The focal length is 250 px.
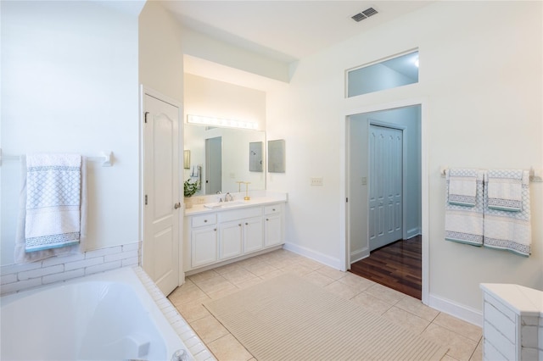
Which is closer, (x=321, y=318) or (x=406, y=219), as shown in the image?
(x=321, y=318)

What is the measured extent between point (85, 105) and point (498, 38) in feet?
11.1

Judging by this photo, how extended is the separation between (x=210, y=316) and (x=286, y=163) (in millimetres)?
2544

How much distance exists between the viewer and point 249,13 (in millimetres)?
2678

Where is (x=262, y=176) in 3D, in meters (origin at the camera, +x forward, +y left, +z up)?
(4.46, 0.16, 0.07)

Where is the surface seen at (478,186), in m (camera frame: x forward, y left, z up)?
(2.17, -1.78, -0.05)

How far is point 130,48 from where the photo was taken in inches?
82.6

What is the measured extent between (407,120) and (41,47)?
5.10 m

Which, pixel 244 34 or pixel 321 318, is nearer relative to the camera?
pixel 321 318

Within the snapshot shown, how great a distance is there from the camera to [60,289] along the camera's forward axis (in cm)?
170

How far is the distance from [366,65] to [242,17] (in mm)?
1572

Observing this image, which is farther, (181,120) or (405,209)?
(405,209)

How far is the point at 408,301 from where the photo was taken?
2.64 metres

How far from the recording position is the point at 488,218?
2.12 metres

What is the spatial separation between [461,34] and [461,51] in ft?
0.50

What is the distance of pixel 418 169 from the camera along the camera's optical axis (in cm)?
493

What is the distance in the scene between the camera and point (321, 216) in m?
3.69

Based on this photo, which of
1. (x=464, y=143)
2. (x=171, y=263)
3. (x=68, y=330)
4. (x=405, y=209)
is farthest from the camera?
(x=405, y=209)

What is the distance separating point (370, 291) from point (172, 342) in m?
2.33

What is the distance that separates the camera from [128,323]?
1.63 meters

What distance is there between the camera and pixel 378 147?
418 cm

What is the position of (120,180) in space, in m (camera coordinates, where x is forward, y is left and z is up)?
(2.09, 1.26, 0.00)

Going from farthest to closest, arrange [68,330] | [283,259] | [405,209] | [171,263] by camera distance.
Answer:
[405,209] > [283,259] > [171,263] > [68,330]
